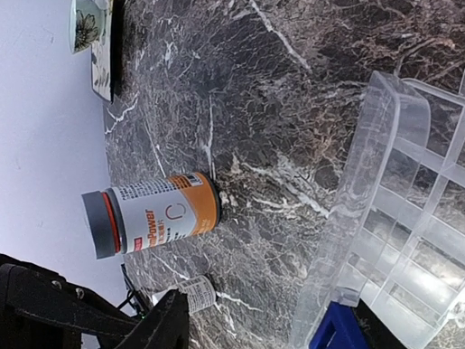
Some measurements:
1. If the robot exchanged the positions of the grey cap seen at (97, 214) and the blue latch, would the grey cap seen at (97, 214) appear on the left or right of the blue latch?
right
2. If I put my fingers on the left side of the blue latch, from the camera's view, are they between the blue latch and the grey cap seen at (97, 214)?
yes
